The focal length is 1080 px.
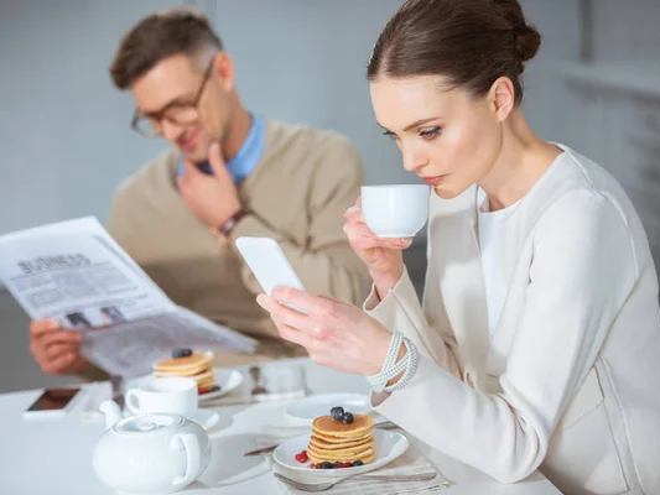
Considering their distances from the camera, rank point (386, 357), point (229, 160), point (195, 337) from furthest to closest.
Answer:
1. point (229, 160)
2. point (195, 337)
3. point (386, 357)

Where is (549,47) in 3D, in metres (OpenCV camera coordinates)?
(0.70, -0.64, 3.46)

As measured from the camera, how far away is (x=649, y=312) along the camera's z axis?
149cm

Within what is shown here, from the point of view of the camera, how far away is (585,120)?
356 cm

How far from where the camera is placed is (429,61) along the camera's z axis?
1.46 m

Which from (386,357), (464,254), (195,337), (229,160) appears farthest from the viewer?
(229,160)

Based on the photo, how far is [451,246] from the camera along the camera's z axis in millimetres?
1756

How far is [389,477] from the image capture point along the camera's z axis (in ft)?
4.56

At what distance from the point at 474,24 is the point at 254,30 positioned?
5.69ft

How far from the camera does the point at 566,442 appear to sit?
148cm

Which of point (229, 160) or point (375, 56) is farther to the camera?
point (229, 160)

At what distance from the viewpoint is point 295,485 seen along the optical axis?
4.48 ft

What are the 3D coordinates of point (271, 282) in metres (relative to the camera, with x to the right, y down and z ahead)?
(-0.07, 0.05, 1.39)

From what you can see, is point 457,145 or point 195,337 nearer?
point 457,145

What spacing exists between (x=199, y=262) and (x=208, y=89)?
47 centimetres

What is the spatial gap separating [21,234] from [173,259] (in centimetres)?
82

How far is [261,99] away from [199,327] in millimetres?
1015

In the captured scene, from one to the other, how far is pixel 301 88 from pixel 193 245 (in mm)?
607

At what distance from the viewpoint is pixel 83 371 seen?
9.11 ft

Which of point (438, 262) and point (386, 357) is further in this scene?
point (438, 262)

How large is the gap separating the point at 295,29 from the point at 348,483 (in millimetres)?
2062

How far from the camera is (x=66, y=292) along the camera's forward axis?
2293 mm

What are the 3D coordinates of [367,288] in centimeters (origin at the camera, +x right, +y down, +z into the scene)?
(10, 11, 285)
